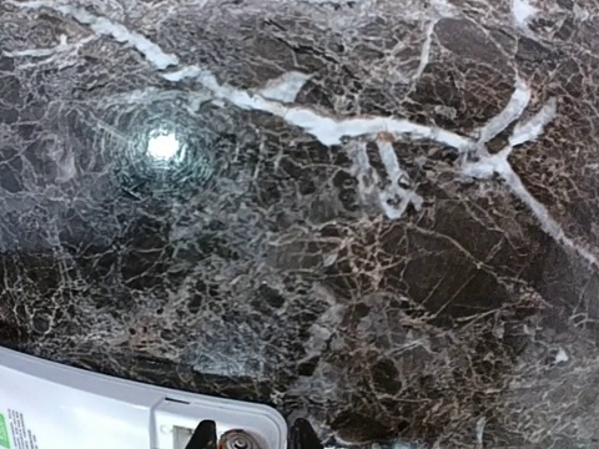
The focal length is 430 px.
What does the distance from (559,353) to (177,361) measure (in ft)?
0.370

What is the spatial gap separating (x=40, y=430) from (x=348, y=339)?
10.4 centimetres

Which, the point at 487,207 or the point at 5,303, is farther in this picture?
the point at 5,303

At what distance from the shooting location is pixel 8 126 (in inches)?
5.10

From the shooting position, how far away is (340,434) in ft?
0.374

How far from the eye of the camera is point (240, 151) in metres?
0.116

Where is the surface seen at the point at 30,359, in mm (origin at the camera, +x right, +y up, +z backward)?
(-91, -47, -121)

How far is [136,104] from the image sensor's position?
121mm

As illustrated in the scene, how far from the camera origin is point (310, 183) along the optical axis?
114mm

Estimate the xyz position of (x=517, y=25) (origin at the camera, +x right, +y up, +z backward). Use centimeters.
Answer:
(6.4, 5.6, -10.3)

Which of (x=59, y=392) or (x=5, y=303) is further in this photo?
(x=5, y=303)

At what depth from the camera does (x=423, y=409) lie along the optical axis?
110 mm

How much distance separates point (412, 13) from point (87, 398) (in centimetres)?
14.6

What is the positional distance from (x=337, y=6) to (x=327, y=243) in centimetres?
6.7

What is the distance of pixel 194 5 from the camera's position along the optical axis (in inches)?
4.61

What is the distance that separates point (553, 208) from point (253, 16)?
0.100 metres

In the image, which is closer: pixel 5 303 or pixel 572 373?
pixel 572 373

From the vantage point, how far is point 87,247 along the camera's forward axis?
0.125m

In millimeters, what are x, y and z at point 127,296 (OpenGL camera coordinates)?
(-52, -22, -123)

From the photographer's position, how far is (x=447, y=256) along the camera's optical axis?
4.28 inches

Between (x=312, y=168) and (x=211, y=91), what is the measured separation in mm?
37
